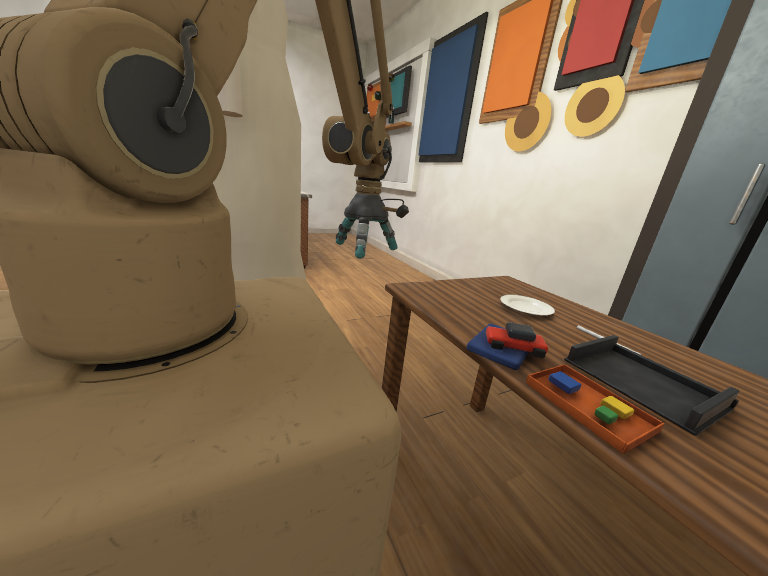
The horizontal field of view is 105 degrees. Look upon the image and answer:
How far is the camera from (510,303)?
1.018 meters

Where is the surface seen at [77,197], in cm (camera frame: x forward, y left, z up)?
(18.6, 19.2, 5.7)

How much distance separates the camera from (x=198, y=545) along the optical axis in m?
0.160

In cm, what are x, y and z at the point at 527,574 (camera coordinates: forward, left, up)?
(90.1, -43.6, -87.1)

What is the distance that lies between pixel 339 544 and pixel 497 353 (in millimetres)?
529

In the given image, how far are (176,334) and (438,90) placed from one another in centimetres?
397.7

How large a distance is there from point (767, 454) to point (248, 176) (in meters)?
1.418

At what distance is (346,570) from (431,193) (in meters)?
3.822

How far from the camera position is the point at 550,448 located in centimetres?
136.5

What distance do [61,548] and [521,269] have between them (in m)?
2.867

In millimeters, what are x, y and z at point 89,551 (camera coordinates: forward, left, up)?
(134, 133, -119)

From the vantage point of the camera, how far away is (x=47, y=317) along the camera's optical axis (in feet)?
0.657

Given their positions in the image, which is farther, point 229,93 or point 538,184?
point 538,184

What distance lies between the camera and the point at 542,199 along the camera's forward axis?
7.926 ft

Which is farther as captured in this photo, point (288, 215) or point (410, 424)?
point (410, 424)

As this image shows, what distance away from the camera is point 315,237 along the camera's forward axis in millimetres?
5328

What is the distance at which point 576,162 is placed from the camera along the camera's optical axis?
7.097 feet

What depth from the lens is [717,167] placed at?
1.355 m

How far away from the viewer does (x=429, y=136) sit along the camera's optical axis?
3.591m

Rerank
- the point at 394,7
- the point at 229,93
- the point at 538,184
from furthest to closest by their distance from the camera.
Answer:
1. the point at 394,7
2. the point at 538,184
3. the point at 229,93

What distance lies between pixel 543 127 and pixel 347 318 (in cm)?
217.2

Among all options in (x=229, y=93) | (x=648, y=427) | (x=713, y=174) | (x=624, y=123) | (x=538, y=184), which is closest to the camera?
(x=648, y=427)

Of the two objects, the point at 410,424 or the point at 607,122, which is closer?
the point at 410,424
